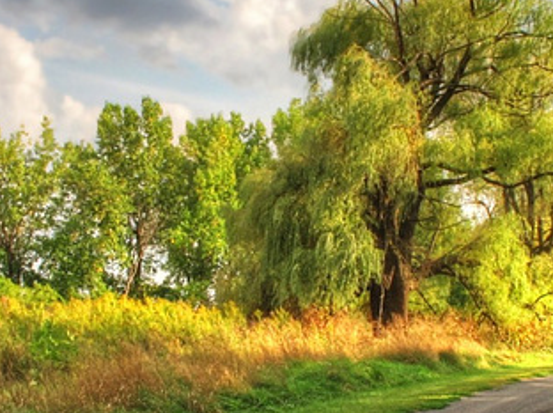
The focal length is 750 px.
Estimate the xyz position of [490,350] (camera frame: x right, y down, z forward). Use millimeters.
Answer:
(6491, 4352, 22224)

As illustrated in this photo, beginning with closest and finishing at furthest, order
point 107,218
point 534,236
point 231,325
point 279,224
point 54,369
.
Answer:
point 54,369 → point 231,325 → point 279,224 → point 534,236 → point 107,218

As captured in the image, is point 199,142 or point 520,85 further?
point 199,142

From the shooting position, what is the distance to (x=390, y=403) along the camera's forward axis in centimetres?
1287

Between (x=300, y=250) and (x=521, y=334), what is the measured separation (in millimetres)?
8557

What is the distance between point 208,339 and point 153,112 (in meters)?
38.4

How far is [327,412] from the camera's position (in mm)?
12180

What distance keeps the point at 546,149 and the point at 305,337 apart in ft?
33.2

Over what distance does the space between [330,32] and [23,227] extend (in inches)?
1236

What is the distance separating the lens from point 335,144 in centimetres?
2318

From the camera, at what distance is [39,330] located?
14.3m

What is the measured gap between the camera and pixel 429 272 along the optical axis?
24.9 meters

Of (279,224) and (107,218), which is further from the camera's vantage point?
(107,218)

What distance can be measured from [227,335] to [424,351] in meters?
5.66

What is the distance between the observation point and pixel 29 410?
9.72 meters

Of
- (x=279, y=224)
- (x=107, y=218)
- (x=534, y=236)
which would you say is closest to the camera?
(x=279, y=224)

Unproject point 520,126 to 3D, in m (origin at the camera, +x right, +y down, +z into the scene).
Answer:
(7.70, -2.50, 23.70)

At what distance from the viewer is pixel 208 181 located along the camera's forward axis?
50.8 metres

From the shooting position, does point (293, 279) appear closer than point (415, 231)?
Yes

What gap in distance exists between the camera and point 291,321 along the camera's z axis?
2038 centimetres

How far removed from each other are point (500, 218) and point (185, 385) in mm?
15691

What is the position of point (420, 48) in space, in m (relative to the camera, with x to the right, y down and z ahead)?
(4.62, -5.00, 24.32)

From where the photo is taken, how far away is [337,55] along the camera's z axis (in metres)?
25.9
